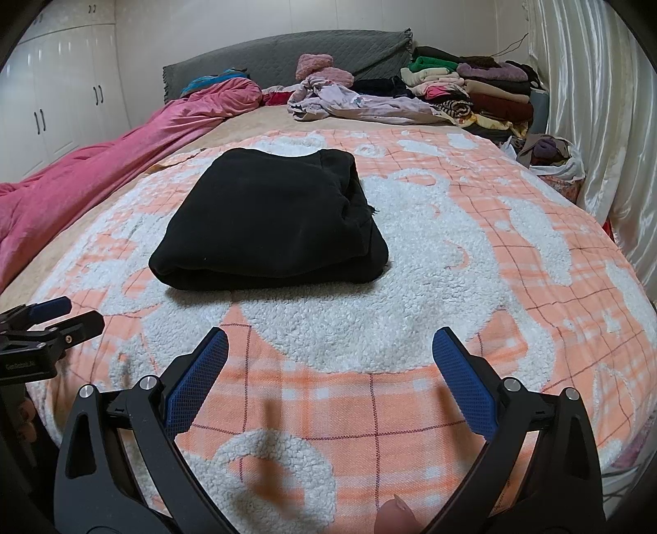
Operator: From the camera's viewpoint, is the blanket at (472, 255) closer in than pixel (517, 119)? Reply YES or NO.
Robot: YES.
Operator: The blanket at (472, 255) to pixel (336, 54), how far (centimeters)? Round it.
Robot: 203cm or so.
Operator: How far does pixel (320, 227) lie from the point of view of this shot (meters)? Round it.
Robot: About 0.17m.
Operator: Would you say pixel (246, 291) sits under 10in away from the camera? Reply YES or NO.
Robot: YES.
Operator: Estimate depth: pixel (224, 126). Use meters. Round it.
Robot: Close to 0.97m.
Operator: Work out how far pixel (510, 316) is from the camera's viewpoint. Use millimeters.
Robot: Pixel (510, 316) sits about 156mm away.
